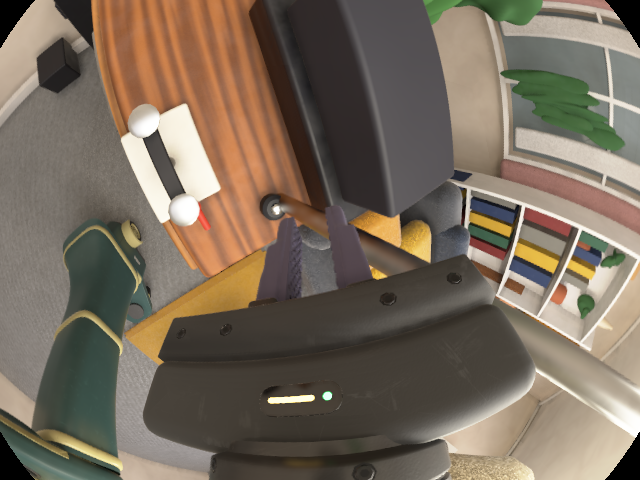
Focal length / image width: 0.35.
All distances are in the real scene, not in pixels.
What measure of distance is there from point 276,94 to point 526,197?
6.008ft

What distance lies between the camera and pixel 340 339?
5.2cm

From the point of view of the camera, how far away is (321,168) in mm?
350

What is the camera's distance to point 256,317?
0.213 feet

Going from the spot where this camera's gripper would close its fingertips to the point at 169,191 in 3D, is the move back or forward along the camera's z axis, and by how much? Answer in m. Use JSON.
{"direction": "forward", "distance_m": 0.073}

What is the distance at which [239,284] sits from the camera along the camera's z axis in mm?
1436

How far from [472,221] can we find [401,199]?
1.865 metres

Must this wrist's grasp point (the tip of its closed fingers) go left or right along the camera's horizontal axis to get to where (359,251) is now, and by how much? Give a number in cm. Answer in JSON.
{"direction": "right", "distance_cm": 2.2}

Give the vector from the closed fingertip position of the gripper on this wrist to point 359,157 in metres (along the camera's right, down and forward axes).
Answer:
(0.058, -0.101, 0.135)

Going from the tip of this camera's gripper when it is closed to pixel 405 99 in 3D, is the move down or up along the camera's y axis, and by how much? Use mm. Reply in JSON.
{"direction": "up", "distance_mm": 172}

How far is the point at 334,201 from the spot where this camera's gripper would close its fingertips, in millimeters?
242

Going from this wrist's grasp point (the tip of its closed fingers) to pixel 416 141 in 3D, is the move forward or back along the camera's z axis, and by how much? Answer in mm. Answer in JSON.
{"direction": "forward", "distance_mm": 121}

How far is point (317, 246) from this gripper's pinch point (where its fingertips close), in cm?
88.6

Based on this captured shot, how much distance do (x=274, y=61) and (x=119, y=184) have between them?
3.749 feet

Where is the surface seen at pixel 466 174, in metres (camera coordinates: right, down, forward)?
(1.313, -0.587, 1.659)

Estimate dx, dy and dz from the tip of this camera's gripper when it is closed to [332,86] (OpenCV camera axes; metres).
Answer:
(0.021, -0.190, 0.094)

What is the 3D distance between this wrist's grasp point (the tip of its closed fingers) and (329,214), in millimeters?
20

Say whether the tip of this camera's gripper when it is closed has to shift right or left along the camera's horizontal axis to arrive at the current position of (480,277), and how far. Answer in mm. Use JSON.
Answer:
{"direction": "right", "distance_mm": 51}

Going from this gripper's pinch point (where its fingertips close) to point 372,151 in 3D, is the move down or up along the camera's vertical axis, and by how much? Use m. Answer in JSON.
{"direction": "up", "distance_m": 0.100}

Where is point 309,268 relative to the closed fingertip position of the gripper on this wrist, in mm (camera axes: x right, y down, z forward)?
(-60, 185, 1214)
